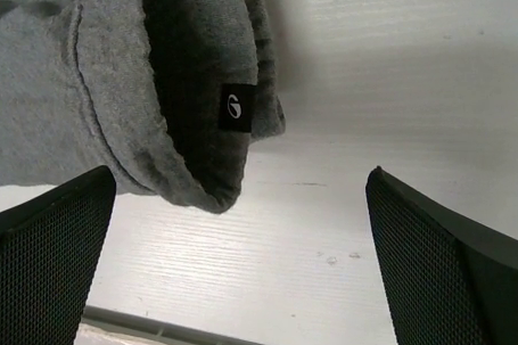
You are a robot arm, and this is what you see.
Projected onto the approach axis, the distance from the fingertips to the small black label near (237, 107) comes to 2.9 centimetres.
